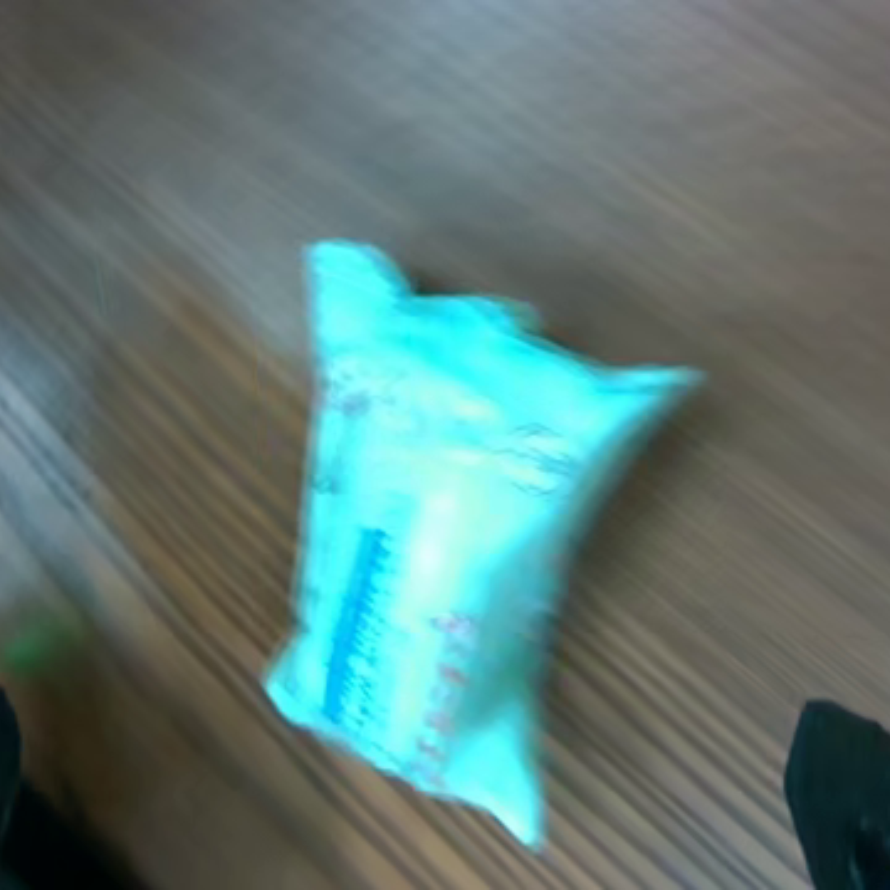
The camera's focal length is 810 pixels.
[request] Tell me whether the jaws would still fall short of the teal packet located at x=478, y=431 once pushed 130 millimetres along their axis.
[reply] no
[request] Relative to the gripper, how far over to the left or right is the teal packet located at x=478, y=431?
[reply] Probably 14 millimetres to the right.
